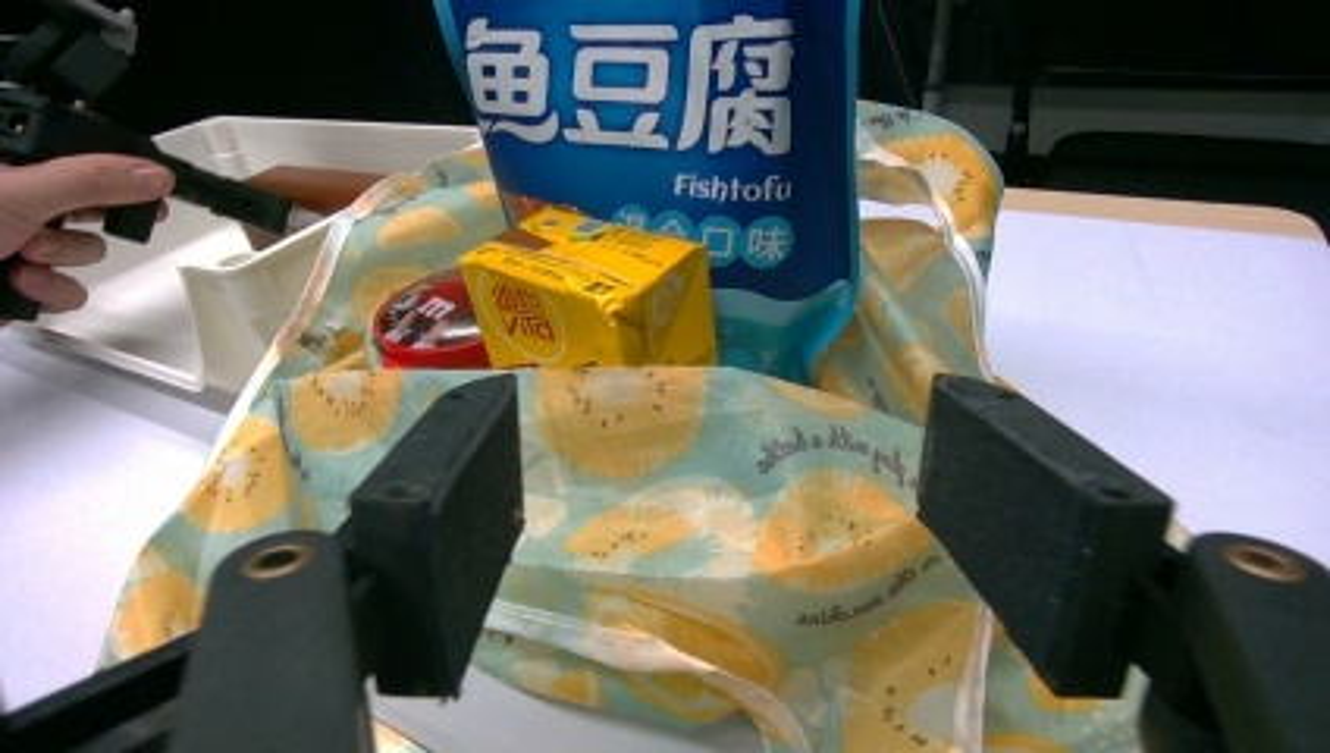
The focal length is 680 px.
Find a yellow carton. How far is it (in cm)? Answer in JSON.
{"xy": [588, 290], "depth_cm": 17.6}
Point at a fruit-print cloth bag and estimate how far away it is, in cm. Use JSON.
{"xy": [675, 519], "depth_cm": 15.9}
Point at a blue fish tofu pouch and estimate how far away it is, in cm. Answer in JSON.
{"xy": [660, 142], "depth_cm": 20.8}
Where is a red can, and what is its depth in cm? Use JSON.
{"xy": [428, 327], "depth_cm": 23.5}
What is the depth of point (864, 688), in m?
0.15
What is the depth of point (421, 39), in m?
1.49
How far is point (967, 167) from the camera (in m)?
0.21
